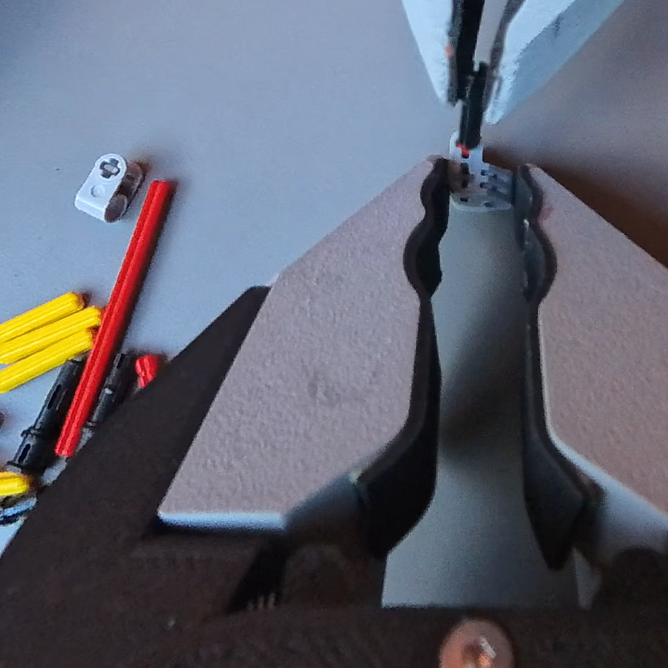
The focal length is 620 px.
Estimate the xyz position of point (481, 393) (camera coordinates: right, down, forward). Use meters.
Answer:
(0.035, 0.013, 0.143)

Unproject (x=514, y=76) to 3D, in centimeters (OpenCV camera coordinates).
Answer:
(3.2, -4.6, 10.1)

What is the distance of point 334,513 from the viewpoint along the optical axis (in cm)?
7.2

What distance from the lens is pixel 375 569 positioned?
13.8cm

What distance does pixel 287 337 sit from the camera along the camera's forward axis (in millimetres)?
91

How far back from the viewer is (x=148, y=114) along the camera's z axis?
0.165 metres

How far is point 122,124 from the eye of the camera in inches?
6.54

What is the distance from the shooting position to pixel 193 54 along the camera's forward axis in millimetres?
164

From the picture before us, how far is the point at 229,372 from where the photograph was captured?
8.8 centimetres

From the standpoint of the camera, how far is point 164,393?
0.087 m

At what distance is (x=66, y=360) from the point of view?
0.158 meters
